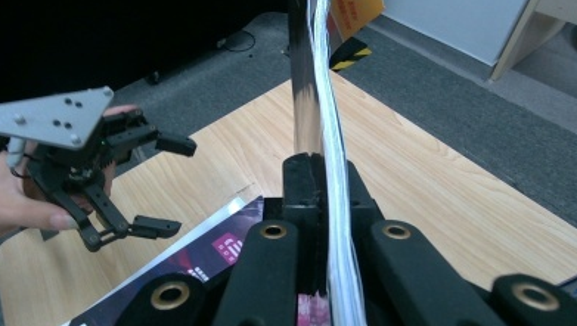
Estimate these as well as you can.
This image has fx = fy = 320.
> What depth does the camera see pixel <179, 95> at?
5.1 ft
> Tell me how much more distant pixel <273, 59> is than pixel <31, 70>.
1.5 ft
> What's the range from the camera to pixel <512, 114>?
4.3 ft
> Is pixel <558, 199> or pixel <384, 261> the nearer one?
pixel <384, 261>
